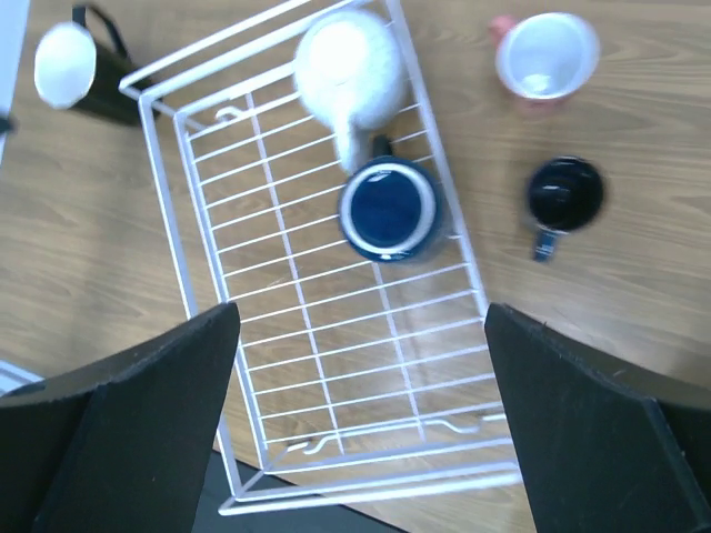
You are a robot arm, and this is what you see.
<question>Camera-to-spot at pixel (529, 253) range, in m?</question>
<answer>0.427</answer>
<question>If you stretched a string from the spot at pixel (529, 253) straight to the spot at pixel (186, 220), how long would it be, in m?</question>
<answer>0.403</answer>
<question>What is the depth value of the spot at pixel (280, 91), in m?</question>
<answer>0.501</answer>
